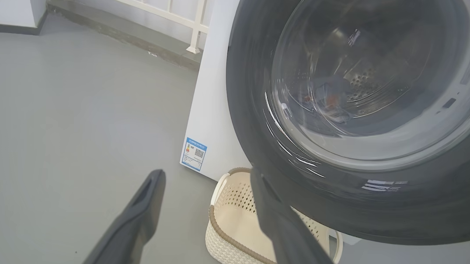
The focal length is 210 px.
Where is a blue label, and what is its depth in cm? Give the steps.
Pixel: (194, 154)
Opposite edges: (183, 151), (203, 157)
Size in the image = √((203 - 183)² + (157 - 151)²) = 21 px
Real size ≈ 6.2 cm
Distance from the camera = focal length × real size / size in the image = 210 × 6.2 / 21 = 62.0 cm
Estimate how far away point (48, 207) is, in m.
0.422
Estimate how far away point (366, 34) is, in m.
0.355
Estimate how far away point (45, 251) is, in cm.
36.6
